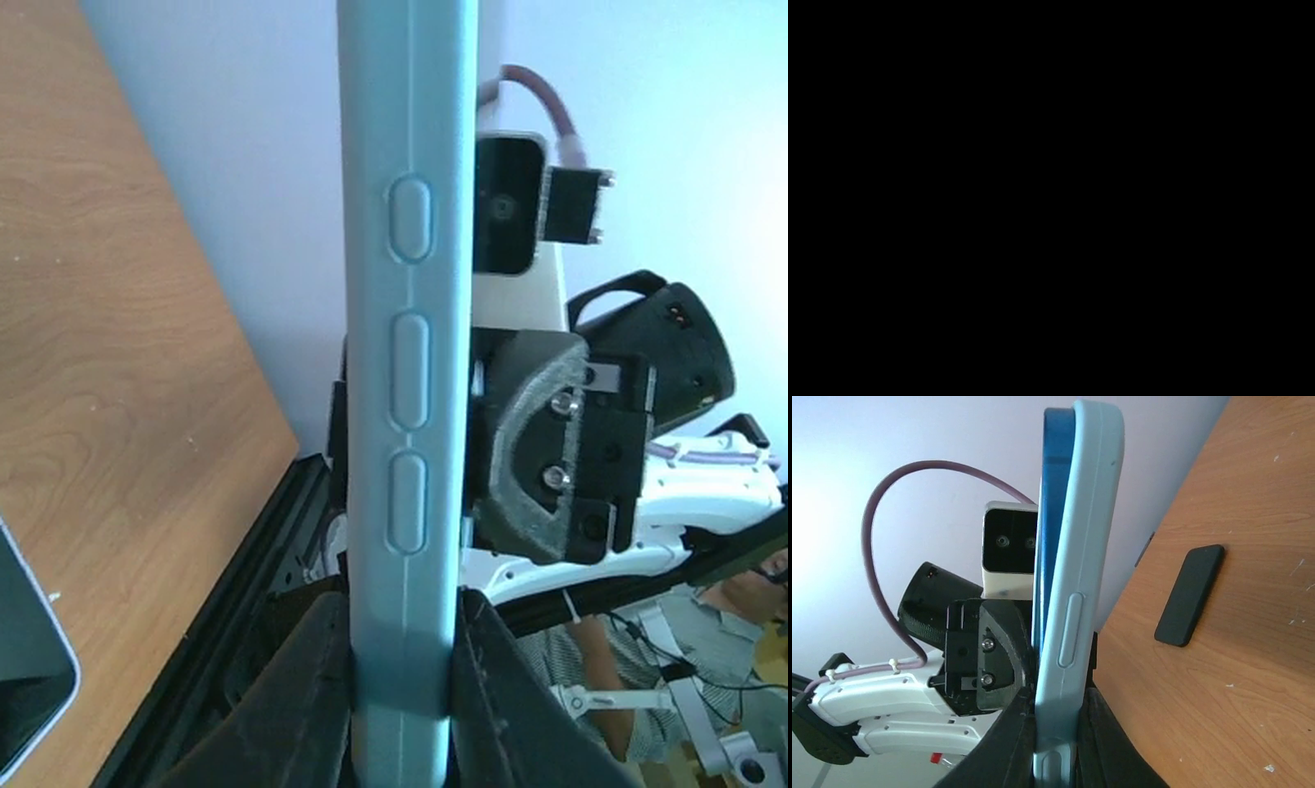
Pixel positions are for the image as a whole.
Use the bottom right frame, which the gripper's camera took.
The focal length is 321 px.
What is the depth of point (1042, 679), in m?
0.074
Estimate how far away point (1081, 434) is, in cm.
6.6
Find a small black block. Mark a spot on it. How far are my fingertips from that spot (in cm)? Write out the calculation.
Where the fingertips would meet: at (1058, 699), depth ≈ 9.6 cm
Small black block: at (1190, 595), depth ≈ 42.7 cm
Ahead = object depth - fingertip depth = 42.7 - 9.6 = 33.1 cm
Right of the fingertips ≈ 18.2 cm
Down from the fingertips ≈ -2.6 cm
Distance = √(ahead² + right² + down²) = √(33.1² + 18.2² + (-2.6)²) = 37.9 cm
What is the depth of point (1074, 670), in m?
0.074
